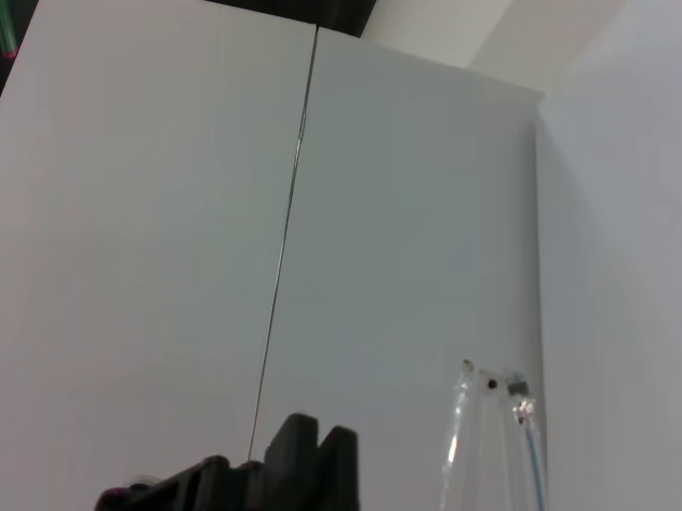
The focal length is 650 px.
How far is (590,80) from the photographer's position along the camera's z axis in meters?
0.865

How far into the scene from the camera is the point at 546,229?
2.989 ft

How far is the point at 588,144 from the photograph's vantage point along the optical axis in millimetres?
835

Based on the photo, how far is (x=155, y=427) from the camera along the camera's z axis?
29.57 inches

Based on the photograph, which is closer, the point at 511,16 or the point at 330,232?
the point at 330,232

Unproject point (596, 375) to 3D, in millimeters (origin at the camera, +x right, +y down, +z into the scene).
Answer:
(288, 136, 743)

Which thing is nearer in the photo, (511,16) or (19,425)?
(19,425)

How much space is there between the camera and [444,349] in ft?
2.818

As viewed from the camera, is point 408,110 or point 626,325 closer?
point 626,325

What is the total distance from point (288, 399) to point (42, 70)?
52.9cm

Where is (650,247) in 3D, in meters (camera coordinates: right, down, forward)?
(0.324, -0.008, 0.689)

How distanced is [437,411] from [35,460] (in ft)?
1.528

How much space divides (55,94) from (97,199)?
0.508 ft

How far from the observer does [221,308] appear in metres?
0.812

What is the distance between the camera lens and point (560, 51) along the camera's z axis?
1.247 m

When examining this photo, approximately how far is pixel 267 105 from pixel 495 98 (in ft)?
1.176

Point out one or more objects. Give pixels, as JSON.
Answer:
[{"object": "glasses", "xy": [493, 434]}]

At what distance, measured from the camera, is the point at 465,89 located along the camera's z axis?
1.007 m
